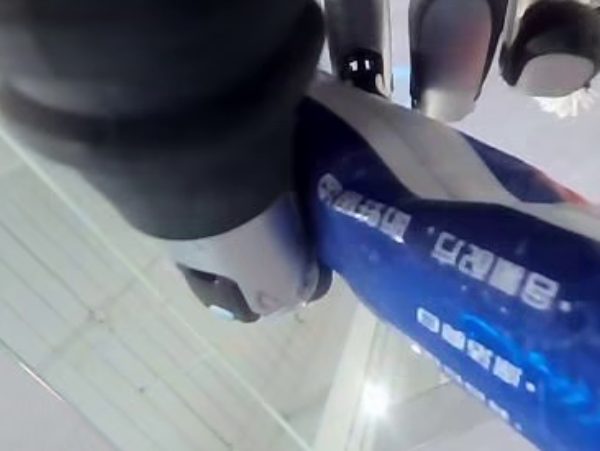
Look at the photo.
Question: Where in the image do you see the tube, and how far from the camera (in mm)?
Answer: (551, 323), 61 mm

